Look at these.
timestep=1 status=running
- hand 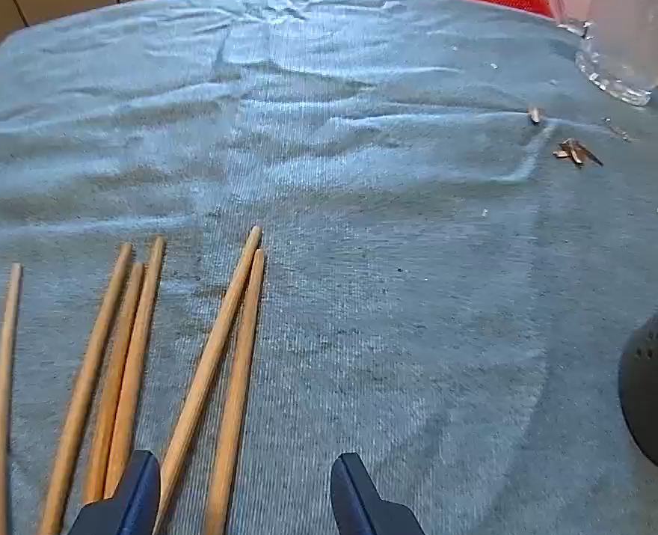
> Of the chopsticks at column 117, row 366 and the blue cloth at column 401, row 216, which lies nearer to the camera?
The chopsticks
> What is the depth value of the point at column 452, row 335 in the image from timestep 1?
~191 millimetres
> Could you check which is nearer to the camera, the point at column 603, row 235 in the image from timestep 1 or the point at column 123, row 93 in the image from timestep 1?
The point at column 603, row 235 in the image from timestep 1
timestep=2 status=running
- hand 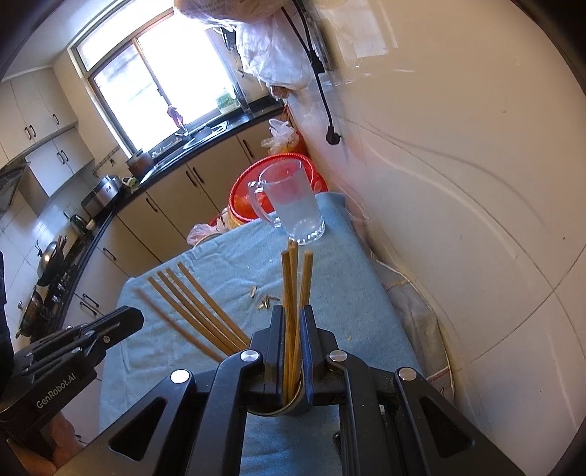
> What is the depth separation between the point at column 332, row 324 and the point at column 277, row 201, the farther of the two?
~69 millimetres
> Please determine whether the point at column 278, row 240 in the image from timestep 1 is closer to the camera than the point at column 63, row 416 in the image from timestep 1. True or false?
False
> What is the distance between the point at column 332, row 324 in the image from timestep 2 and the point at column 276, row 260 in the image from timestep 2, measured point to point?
~178 millimetres
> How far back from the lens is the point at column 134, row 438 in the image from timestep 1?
~159 millimetres
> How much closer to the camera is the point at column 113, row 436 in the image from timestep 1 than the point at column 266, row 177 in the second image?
232 millimetres
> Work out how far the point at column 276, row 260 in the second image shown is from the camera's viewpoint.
~443 millimetres
